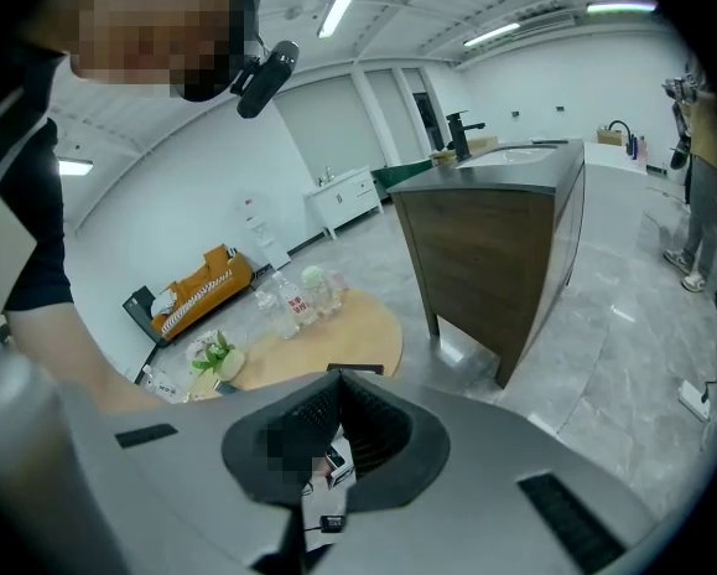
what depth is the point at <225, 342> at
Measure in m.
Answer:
0.601m
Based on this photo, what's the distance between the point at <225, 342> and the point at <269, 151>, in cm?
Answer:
290.1cm
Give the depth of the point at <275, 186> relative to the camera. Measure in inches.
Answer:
97.9in
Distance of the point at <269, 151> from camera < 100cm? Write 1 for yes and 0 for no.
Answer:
0
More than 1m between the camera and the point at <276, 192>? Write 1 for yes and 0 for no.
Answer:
1
